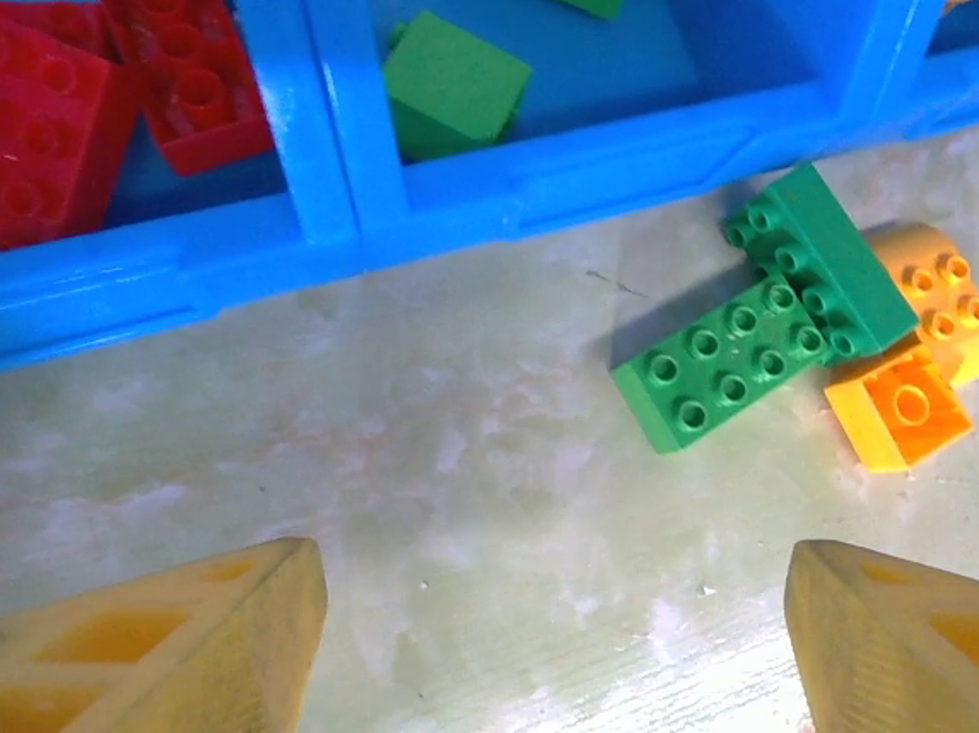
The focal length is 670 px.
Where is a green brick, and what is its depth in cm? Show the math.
Position in the image: (757, 340)
Opposite edges: (636, 415), (807, 314)
Apparent span = √((807 − 636)² + (415 − 314)²) = 199 px
Actual span ≈ 6.6 cm
Depth = focal length × actual span / apparent span = 670 × 6.6 / 199 = 22.2 cm
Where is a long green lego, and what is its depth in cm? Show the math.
Position in the image: (791, 229)
Opposite edges: (762, 192), (875, 353)
Apparent span = √((875 − 762)² + (353 − 192)²) = 197 px
Actual span ≈ 6.2 cm
Depth = focal length × actual span / apparent span = 670 × 6.2 / 197 = 21.1 cm
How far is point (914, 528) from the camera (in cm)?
22.9
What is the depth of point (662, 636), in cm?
20.4
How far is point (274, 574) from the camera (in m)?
0.075
